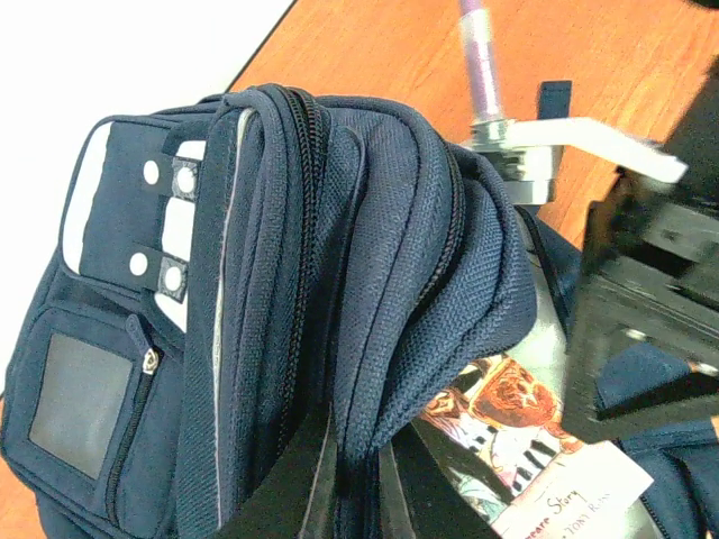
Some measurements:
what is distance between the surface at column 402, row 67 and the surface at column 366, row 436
42.0 centimeters

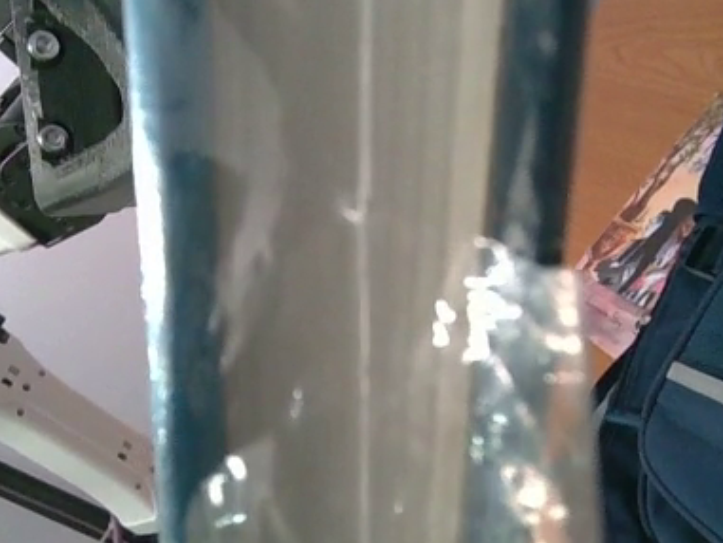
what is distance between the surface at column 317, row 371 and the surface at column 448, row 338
1.2 centimeters

